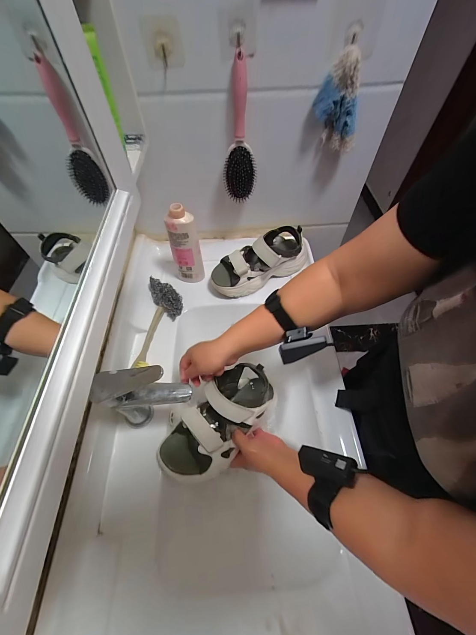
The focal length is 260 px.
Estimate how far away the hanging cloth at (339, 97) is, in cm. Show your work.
Opposite edges: (346, 45), (339, 151)
Real size parallel to the image plane ≈ 19.3 cm
Apparent size = √((346 − 339)² + (151 − 45)²) = 106 px
Depth = focal length × real size ÷ apparent size = 260 × 19.3 ÷ 106 = 47.3 cm
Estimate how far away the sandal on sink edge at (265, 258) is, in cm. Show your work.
Opposite edges: (211, 286), (305, 242)
Real size parallel to the image plane ≈ 25.0 cm
Apparent size = √((305 − 211)² + (286 − 242)²) = 104 px
Depth = focal length × real size ÷ apparent size = 260 × 25.0 ÷ 104 = 62.5 cm
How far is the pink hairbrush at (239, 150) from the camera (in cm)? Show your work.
Opposite edges: (240, 46), (240, 202)
Real size parallel to the image plane ≈ 30.0 cm
Apparent size = 202 − 46 = 156 px
Depth = focal length × real size ÷ apparent size = 260 × 30.0 ÷ 156 = 50.0 cm
